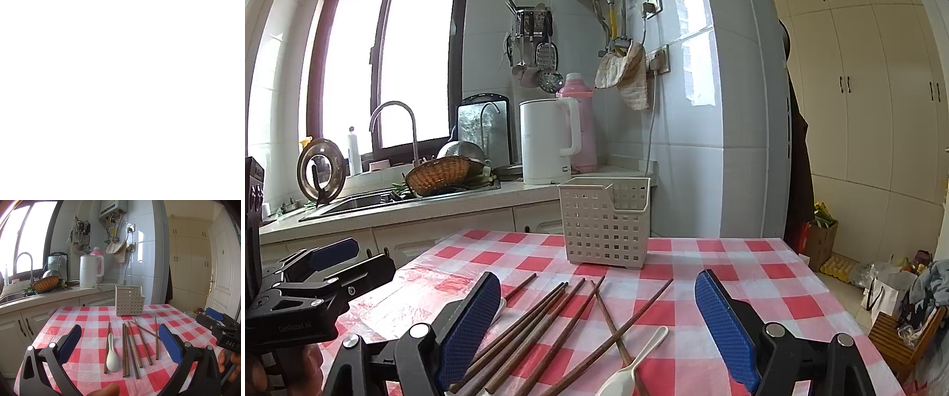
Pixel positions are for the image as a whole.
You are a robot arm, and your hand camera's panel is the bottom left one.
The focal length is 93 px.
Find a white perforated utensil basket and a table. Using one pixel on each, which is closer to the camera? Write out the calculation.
White perforated utensil basket: pixel (129, 302), depth: about 45.6 cm
Table: pixel (93, 320), depth: about 41.4 cm
Comparison: 41.4 < 45.6
Closer: table
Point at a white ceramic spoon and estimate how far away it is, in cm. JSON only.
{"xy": [112, 356], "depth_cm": 21.0}
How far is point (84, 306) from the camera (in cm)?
66.8
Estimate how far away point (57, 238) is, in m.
0.720
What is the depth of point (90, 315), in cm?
45.7
